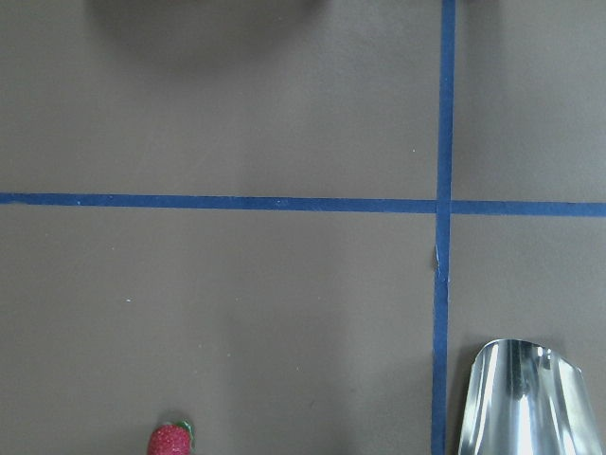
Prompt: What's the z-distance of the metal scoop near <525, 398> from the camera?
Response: approx. 12.2 in

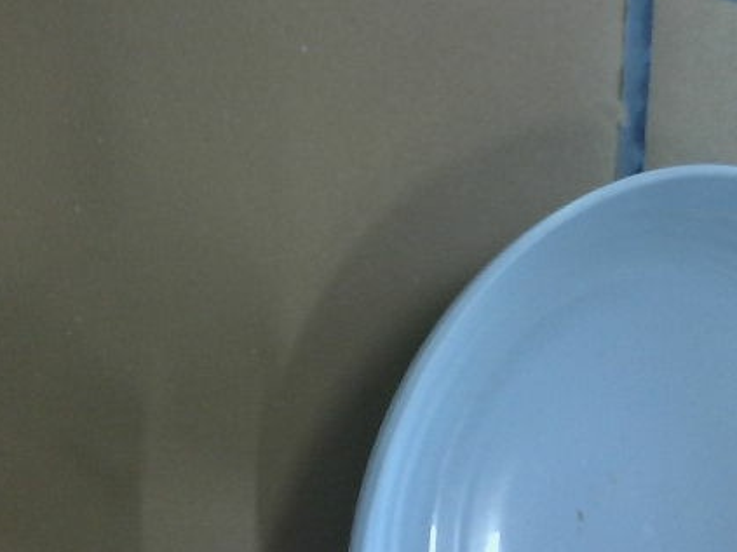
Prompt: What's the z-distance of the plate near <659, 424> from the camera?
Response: approx. 9.4 in

